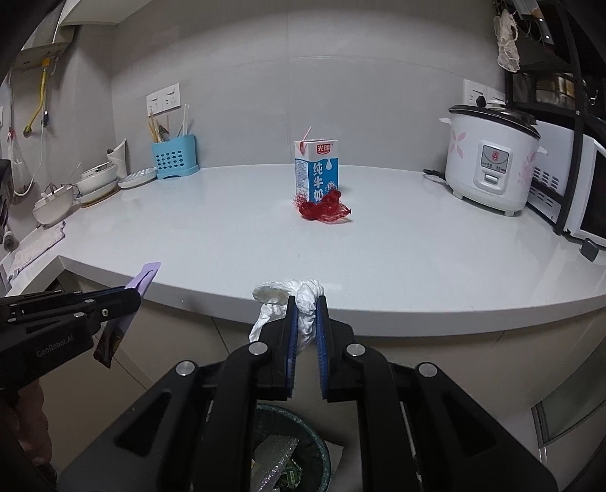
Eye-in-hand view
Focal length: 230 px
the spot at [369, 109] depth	55.3 centimeters.
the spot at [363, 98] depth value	53.9 centimeters.
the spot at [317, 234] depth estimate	30.8 centimeters.
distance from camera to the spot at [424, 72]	45.7 centimeters.
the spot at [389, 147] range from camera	60.1 centimeters.
